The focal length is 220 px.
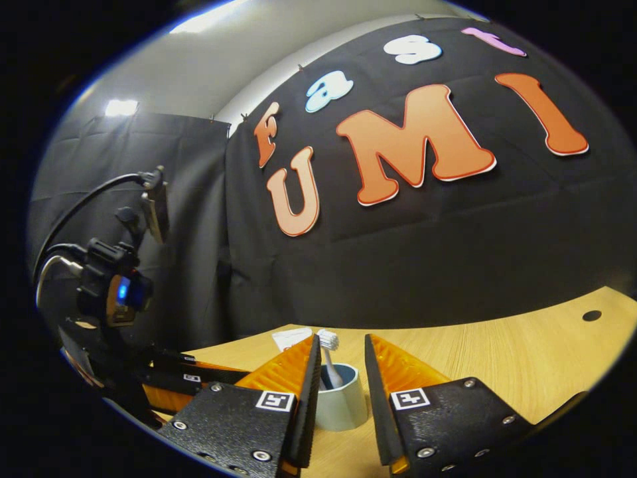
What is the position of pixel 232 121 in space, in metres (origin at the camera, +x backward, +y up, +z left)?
(-1.272, 0.997, 0.668)

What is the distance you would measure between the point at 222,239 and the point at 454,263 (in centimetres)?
107.3

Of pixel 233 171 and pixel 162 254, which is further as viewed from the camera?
pixel 233 171

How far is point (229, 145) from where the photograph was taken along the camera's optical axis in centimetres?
114.8

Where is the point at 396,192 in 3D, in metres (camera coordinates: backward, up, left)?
(-0.485, 0.132, -0.189)

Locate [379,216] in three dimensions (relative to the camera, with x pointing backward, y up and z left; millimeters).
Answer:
(-528, 66, -157)

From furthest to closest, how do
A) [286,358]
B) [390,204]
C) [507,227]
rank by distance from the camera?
[390,204] → [507,227] → [286,358]

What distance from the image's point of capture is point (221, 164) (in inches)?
44.85

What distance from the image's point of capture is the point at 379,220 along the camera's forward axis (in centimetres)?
52.9

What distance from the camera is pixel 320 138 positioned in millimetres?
649

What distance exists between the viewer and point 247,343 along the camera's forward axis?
2.249 ft

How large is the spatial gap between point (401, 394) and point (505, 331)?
15.21 inches

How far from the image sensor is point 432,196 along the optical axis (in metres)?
0.425

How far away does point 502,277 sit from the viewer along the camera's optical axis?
0.318m

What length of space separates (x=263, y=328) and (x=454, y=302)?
905 mm

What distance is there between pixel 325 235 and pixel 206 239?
695mm

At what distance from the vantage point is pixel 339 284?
643mm

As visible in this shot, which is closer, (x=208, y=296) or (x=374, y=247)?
(x=374, y=247)

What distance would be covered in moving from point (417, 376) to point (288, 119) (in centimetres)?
97.7

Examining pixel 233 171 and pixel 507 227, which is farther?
pixel 233 171

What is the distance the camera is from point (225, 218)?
3.673 feet

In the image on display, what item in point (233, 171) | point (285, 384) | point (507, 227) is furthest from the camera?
point (233, 171)

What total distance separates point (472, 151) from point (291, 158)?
62.6 centimetres
